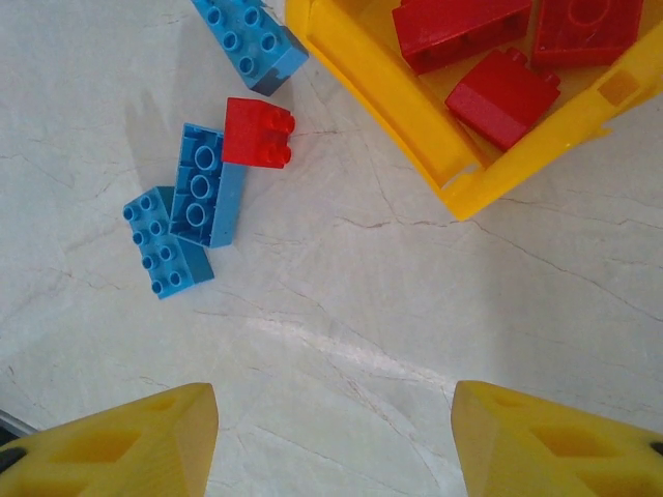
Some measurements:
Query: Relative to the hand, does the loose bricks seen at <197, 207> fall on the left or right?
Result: That's left.
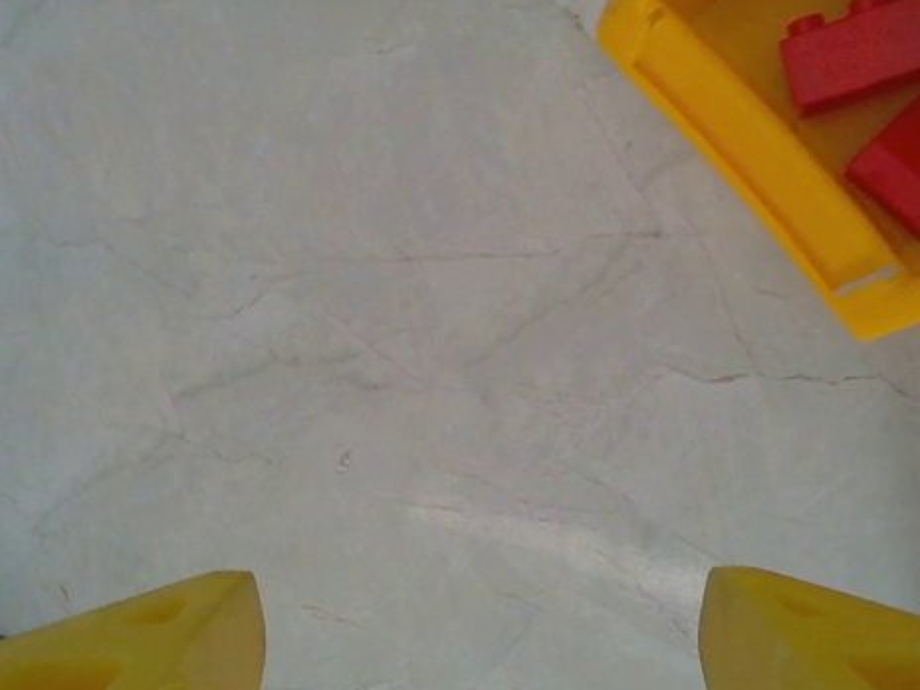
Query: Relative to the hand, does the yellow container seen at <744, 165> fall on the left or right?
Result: That's right.
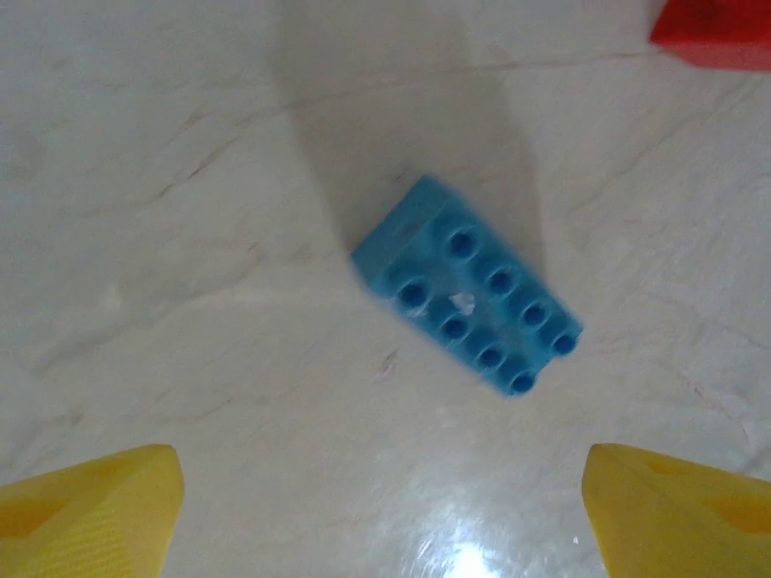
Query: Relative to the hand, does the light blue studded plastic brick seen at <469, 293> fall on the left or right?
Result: That's right.
